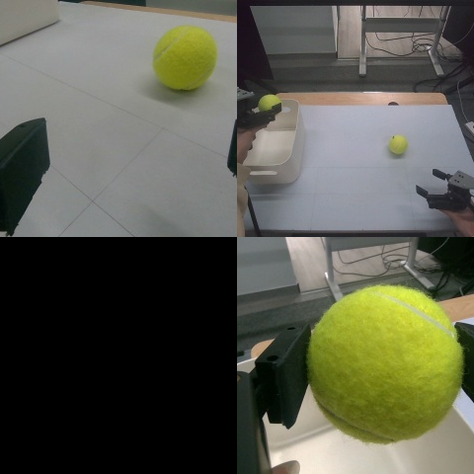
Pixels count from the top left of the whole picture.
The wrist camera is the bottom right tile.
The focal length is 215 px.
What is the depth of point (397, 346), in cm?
6.2
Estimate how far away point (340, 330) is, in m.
0.07
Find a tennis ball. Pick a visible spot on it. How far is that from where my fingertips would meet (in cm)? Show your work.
Where the fingertips would meet: at (377, 346), depth ≈ 10.8 cm
Tennis ball: at (385, 363), depth ≈ 6.2 cm
Ahead = object depth - fingertip depth = 6.2 - 10.8 = -4.6 cm
Right of the fingertips ≈ 0.0 cm
Down from the fingertips ≈ 0.7 cm
Total distance = √(ahead² + right² + down²) = √((-4.6)² + 0.0² + 0.7²) = 4.7 cm
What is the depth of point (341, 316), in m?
0.07
